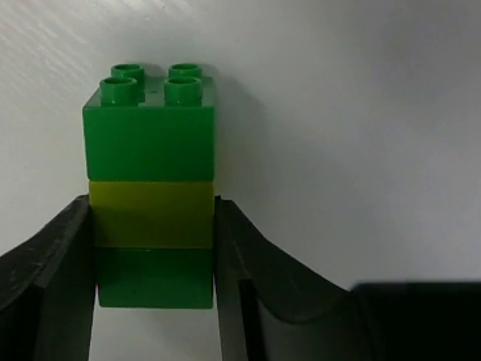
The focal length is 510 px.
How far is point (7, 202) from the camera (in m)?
0.168
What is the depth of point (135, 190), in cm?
12.9
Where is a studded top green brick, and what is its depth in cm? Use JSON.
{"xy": [150, 124], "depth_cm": 12.2}
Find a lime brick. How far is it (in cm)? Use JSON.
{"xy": [136, 213], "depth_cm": 13.1}
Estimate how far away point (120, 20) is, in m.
0.144
